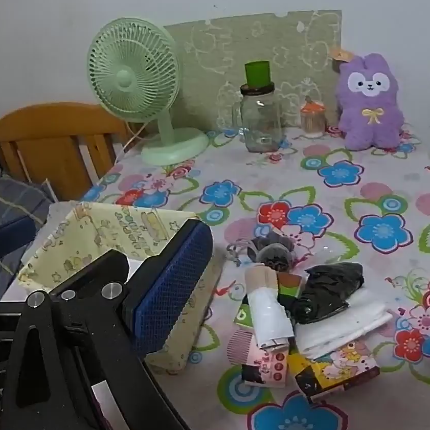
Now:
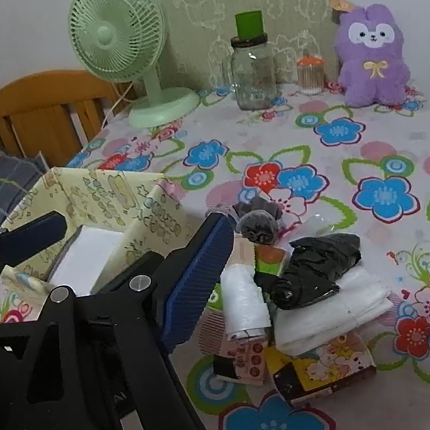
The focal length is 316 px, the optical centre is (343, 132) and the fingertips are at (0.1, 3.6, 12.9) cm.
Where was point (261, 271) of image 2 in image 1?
[282, 293]
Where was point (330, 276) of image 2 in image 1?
[341, 295]
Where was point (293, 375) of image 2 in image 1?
[312, 376]
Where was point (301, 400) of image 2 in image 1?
[319, 396]
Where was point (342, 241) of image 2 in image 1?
[349, 268]
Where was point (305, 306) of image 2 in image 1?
[321, 319]
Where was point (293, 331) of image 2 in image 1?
[313, 338]
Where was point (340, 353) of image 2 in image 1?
[350, 357]
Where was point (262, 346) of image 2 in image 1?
[283, 355]
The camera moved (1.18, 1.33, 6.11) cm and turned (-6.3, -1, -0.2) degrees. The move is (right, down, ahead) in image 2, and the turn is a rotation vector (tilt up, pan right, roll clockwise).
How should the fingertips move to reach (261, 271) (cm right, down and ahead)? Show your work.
Same point in image 1: (282, 293)
Lens distortion: large, but it mostly cancels out here
Without the rotation = (282, 293) rotated by (6.3, 1, 0.2) degrees = (290, 251)
Shift in x = 290 − 261 = 29 px
Pixels from centre = 290 − 343 = -53 px
Depth = (focal length × move right − pixels from centre × move ahead) / shift = (316 × 1.18 − (-53) × 6.11) / 29 = (372.88 − (-323.83)) / 29 = 696.71 / 29 = 24.0 cm
Right of the camera ≈ -6.8 cm
Down from the camera ≈ 11.6 cm
From the fingertips = (right, down, depth) − fingertips = (-6.8, 11.6, 24.0) − (0.1, 3.6, 12.9) = (-6.9, 8.0, 11.1) cm
Between the fingers? no
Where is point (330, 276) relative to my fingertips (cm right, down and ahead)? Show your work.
Same point in image 1: (341, 295)
Lens distortion: too large to triangulate
Estimated depth ≈ 21.5 cm
Right of the camera ≈ -0.9 cm
Down from the camera ≈ 10.6 cm
From the fingertips = (right, down, depth) − fingertips = (-0.9, 10.6, 21.5) − (0.1, 3.6, 12.9) = (-1.0, 7.0, 8.6) cm
Between the fingers? no
